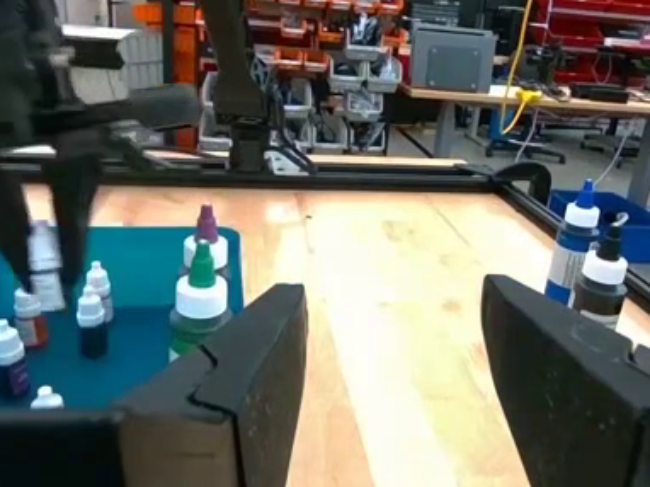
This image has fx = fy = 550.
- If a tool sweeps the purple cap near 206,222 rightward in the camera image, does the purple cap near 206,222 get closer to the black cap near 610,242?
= yes
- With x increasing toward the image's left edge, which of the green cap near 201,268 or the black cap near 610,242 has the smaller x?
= the black cap
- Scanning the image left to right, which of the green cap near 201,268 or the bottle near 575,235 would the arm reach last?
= the bottle
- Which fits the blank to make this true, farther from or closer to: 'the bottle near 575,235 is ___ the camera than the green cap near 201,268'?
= farther from
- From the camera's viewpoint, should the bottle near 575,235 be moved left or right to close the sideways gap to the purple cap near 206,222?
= left
